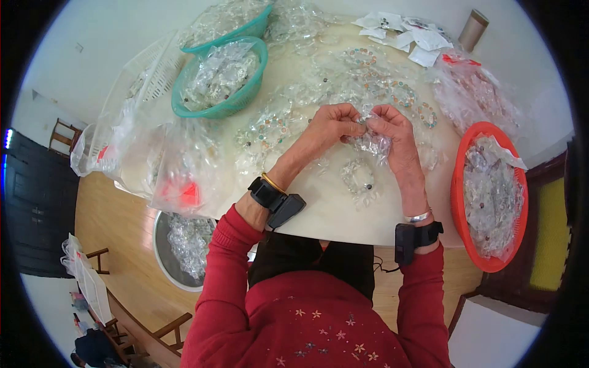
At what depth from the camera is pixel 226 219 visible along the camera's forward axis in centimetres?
29.6

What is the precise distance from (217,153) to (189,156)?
7.0 cm

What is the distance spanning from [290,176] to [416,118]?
299 mm

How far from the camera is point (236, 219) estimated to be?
0.29 meters

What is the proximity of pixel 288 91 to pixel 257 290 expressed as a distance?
0.45 m

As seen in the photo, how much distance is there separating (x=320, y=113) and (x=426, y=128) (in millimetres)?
250

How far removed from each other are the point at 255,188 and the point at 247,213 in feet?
0.14

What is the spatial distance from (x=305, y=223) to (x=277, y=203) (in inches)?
2.70

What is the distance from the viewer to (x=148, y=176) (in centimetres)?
38.4

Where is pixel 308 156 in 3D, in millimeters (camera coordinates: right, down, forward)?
(23, -40, 287)

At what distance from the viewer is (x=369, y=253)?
20.89 inches

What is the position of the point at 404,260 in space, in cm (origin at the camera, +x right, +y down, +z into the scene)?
(18.2, 12.8, 25.2)

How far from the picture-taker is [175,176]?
14.67 inches

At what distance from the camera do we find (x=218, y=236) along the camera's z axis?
0.29 meters

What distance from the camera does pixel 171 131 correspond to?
0.32 metres

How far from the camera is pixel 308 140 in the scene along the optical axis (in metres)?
0.27

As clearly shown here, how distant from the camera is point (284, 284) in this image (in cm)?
35.8

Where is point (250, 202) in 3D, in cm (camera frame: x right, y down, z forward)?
(-6.9, 3.1, 29.6)
